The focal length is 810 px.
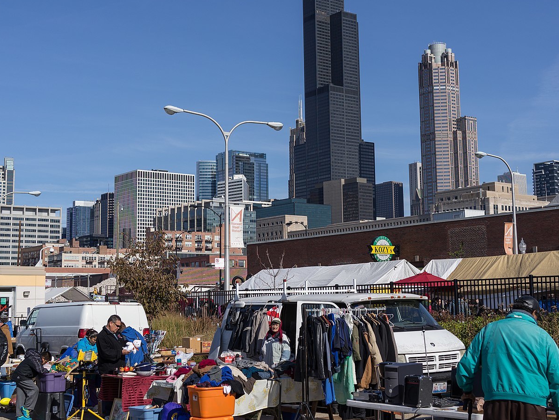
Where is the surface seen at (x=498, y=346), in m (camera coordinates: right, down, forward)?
(1.88, 1.17, 6.95)

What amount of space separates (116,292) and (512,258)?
63.7ft

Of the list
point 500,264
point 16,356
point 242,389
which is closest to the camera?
point 242,389

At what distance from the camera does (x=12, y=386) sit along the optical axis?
53.9ft

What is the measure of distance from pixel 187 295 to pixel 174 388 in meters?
21.0

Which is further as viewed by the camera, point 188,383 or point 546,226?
point 546,226

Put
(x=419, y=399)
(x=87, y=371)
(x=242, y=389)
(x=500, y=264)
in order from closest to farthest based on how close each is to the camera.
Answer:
(x=419, y=399) < (x=242, y=389) < (x=87, y=371) < (x=500, y=264)

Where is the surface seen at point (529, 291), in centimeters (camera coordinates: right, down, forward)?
(613, 199, 1985)

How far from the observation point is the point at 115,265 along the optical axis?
3182cm

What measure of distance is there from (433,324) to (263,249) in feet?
133

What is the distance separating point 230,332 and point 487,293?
336 inches

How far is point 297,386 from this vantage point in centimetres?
1273

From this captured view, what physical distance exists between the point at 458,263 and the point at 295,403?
23.9 m

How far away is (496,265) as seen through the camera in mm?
32648

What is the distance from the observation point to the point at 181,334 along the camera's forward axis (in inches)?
1082

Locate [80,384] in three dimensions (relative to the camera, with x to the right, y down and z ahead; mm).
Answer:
(-3579, 3130, 14744)

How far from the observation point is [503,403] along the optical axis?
6.83 meters

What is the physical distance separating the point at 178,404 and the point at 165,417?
0.85ft

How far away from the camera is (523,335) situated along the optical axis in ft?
22.6

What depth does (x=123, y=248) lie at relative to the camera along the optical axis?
34.7m

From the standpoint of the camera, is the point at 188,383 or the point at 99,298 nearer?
the point at 188,383

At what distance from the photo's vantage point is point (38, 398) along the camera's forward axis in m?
14.8

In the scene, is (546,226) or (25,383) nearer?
(25,383)
